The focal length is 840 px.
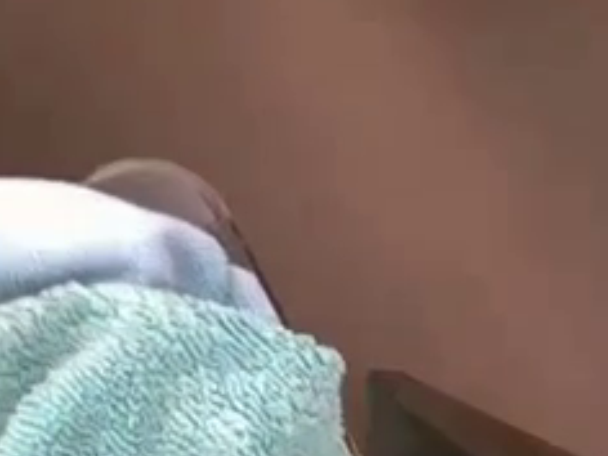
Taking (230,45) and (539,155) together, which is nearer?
(539,155)

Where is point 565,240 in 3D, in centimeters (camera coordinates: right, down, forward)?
(8.6, 0.5, 31.5)

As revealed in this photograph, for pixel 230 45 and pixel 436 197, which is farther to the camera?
pixel 230 45

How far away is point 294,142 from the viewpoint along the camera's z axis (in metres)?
0.348

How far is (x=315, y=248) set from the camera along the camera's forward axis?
33.2cm

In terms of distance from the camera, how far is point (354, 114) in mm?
347

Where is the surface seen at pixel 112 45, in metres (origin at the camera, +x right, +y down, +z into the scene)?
(-0.090, -0.086, 0.384)

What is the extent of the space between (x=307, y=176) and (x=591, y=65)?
4.20 inches

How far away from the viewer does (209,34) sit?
373 mm

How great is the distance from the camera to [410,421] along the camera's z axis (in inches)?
3.78

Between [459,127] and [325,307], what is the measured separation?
84 mm

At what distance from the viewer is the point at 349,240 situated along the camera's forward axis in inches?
13.00

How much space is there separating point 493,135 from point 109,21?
0.180 metres

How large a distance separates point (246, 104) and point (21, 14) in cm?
13.5

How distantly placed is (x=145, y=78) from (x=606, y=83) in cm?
18.1

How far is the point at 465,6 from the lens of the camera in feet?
1.153

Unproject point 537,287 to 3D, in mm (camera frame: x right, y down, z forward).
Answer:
(77, 21, 312)

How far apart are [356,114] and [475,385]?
0.372 ft

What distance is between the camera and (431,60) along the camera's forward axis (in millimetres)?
347

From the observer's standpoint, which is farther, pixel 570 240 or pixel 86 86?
pixel 86 86

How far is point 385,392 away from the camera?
0.108 m
